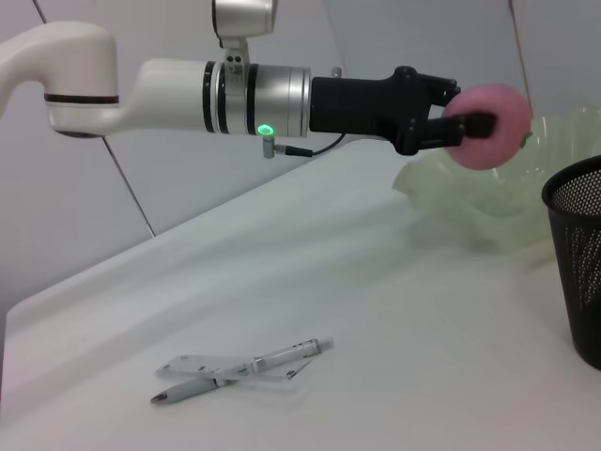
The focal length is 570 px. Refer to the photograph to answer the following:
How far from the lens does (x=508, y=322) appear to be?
0.399 m

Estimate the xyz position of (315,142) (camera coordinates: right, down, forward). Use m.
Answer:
(0.014, -0.144, 0.963)

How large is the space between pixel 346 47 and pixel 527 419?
0.718 m

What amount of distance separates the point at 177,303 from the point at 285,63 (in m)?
0.461

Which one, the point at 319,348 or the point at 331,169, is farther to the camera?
the point at 331,169

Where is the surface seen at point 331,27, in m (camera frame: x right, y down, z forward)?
(0.040, -0.322, 0.924)

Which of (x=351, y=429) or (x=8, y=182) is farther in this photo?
(x=8, y=182)

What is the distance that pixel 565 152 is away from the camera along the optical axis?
57.1 cm

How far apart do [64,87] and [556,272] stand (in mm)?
391

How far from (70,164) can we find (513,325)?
2.058 feet

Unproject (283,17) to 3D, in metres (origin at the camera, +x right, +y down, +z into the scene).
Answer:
(-0.037, -0.324, 0.884)

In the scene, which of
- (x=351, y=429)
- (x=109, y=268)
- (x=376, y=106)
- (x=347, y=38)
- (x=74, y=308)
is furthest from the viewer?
(x=347, y=38)

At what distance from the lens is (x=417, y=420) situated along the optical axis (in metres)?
0.343

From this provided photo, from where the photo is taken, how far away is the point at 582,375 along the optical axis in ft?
1.092

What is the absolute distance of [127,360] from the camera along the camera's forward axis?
53.2 centimetres

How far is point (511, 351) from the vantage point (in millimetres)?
370

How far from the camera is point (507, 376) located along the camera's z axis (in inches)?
13.86

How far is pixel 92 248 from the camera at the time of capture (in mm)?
826

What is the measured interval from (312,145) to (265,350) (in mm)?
550

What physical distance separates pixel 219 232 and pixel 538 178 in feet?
1.349

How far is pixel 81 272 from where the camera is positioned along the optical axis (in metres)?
0.813

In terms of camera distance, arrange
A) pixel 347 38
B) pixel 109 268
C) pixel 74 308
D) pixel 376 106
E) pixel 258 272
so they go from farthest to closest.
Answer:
pixel 347 38 > pixel 109 268 > pixel 74 308 > pixel 258 272 > pixel 376 106
